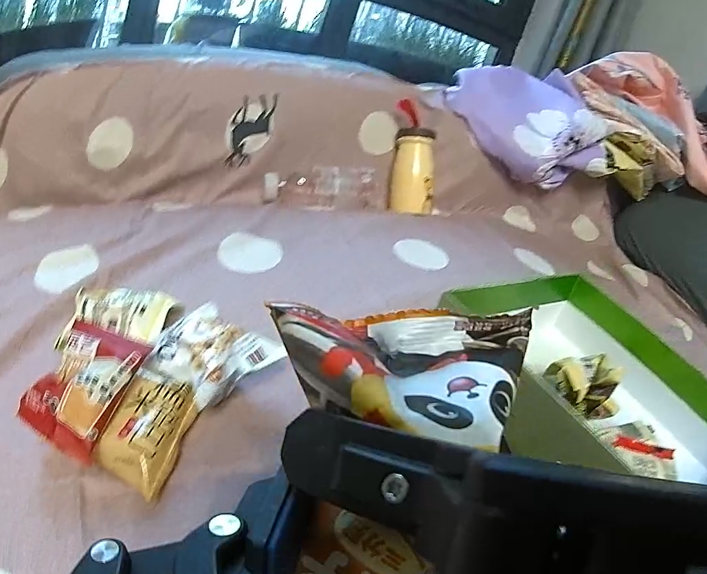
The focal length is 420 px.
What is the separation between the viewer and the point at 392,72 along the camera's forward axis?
1297 millimetres

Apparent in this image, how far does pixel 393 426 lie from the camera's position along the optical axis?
0.082m

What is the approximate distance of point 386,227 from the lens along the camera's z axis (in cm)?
55.3

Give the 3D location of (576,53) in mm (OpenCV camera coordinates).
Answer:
(699, -809, 1107)

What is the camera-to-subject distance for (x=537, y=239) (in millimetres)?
695

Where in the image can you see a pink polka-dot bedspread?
[29,496]

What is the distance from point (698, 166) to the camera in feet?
2.131

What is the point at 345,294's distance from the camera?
0.395 m

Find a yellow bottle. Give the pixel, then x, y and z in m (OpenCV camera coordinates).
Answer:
(414, 169), at (0.089, -0.179, 0.620)

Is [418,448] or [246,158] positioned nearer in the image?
[418,448]

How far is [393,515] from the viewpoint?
5.8 cm

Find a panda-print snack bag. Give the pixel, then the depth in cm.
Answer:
(407, 372), 9.7 cm

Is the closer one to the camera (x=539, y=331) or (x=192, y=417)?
(x=192, y=417)

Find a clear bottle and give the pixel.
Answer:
(325, 183)

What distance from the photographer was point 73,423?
179 mm

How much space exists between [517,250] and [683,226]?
48.6cm

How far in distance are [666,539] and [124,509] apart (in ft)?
0.784

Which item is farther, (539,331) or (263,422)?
(539,331)

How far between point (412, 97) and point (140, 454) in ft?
2.120

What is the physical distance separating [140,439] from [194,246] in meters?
0.252

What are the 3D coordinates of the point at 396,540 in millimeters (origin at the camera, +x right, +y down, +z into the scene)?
(8, 55, 80)
